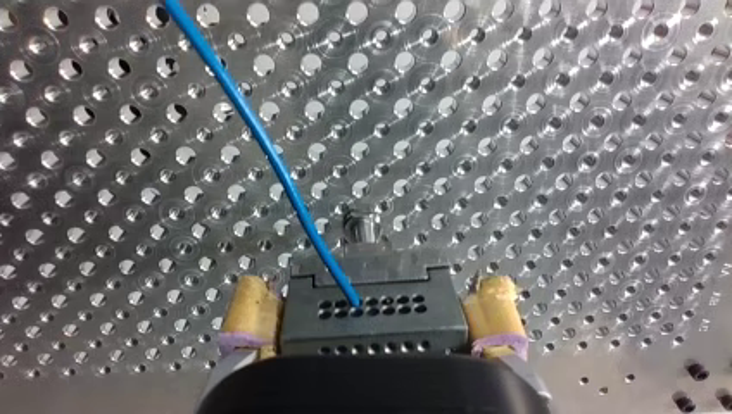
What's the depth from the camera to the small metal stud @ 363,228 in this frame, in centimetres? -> 25.0
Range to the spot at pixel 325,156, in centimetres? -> 24.2
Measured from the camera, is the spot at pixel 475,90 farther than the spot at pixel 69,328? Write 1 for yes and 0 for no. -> 0
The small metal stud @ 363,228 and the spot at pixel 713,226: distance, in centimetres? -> 18.6
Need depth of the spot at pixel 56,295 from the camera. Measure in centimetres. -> 27.2
